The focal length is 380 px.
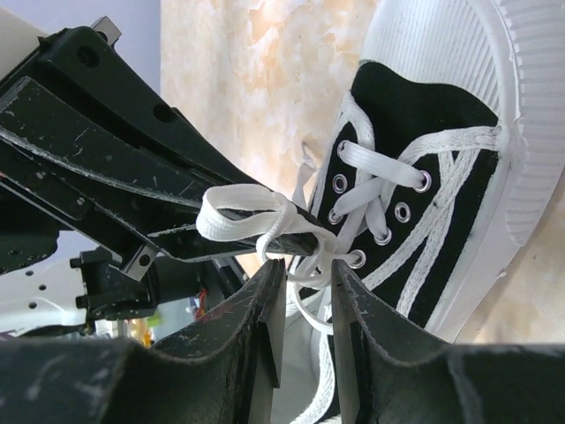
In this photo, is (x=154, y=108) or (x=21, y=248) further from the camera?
(x=21, y=248)

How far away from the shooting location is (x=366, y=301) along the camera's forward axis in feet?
0.317

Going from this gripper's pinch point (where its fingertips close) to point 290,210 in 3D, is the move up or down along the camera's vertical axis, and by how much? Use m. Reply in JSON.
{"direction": "up", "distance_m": 0.022}

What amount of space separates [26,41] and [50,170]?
4.9 cm

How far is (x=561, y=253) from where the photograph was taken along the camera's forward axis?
14.0 cm

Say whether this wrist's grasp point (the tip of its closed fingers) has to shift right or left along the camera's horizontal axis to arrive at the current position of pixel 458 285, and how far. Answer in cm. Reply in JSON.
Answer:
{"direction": "right", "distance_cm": 6.0}

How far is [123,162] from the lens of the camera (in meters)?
0.151

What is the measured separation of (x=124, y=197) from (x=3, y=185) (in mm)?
43

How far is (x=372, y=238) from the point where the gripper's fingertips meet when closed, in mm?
36

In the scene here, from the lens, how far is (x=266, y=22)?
0.318 metres

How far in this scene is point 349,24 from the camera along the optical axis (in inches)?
9.07

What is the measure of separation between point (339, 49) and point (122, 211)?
163mm

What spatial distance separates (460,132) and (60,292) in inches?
17.07

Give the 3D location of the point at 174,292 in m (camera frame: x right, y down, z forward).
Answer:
(-0.135, 0.102, 0.495)

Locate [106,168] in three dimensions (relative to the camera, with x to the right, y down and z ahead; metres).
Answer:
(-0.066, -0.016, 0.149)

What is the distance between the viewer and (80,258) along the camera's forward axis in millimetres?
449

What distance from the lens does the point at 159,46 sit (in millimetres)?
645

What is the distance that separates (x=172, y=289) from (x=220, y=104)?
236 mm

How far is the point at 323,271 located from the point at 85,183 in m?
0.106

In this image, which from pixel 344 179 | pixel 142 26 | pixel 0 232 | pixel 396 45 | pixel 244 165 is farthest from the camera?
pixel 142 26

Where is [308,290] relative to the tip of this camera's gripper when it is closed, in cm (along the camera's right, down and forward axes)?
(0.4, 1.7, 3.8)

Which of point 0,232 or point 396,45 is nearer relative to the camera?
point 396,45

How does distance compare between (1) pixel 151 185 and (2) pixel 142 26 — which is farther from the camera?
(2) pixel 142 26

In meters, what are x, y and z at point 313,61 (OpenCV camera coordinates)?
(0.022, -0.105, 0.266)

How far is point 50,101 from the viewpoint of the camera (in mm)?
143

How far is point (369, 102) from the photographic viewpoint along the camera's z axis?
0.165 meters

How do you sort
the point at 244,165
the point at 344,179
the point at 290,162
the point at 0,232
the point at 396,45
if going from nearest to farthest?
1. the point at 396,45
2. the point at 344,179
3. the point at 0,232
4. the point at 290,162
5. the point at 244,165
